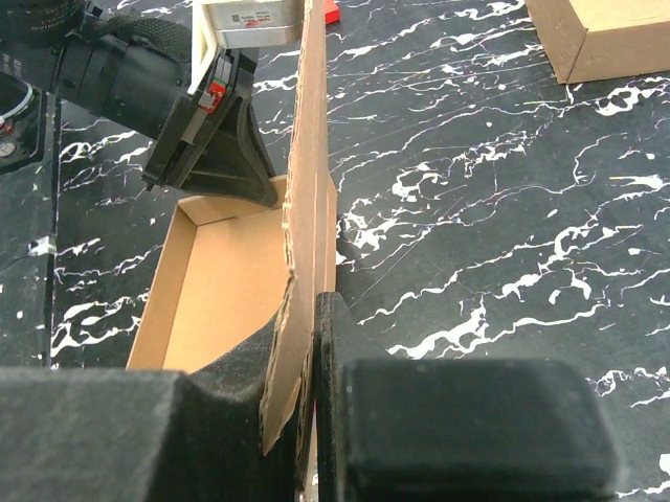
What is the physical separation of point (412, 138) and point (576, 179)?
13.8cm

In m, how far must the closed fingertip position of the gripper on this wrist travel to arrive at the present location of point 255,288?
0.167

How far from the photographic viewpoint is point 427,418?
0.031 m

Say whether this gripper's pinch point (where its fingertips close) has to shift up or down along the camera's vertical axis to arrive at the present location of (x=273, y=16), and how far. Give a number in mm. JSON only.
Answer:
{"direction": "up", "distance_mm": 133}

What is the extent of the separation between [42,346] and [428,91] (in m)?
0.410

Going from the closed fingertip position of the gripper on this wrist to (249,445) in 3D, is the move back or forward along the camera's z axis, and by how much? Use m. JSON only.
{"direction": "back", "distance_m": 0.094}

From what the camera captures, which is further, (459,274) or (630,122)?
(630,122)

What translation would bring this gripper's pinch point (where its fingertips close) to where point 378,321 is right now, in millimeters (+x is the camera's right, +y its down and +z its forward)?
(39, 31, 147)

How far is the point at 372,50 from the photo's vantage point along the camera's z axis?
0.437 meters

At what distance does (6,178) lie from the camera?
0.444 metres

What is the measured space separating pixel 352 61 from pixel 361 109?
7.4 cm

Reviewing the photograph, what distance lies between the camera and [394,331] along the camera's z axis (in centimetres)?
29.2

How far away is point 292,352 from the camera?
0.295ft

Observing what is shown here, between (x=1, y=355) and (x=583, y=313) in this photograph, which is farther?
(x=1, y=355)

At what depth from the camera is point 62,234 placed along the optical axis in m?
0.389

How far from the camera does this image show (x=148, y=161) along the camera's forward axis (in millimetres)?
256

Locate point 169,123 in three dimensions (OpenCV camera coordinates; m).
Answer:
(-0.096, -0.075, 0.235)

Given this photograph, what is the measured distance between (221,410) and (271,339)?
0.050 meters

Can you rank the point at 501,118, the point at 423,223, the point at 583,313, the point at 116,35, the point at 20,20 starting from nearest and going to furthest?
the point at 20,20
the point at 116,35
the point at 583,313
the point at 423,223
the point at 501,118

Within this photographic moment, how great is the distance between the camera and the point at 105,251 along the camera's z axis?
37.0cm

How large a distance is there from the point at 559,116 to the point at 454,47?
5.23 inches

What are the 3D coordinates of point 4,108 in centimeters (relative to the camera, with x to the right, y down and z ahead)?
(-37.8, -16.7, 46.5)

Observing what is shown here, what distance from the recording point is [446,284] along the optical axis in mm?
301

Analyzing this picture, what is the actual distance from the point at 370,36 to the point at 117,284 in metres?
0.361

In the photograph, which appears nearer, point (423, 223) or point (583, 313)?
point (583, 313)

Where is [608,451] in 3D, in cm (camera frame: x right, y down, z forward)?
(2.0, 1.5, 3.0)

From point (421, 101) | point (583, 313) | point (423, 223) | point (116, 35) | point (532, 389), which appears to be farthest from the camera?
point (421, 101)
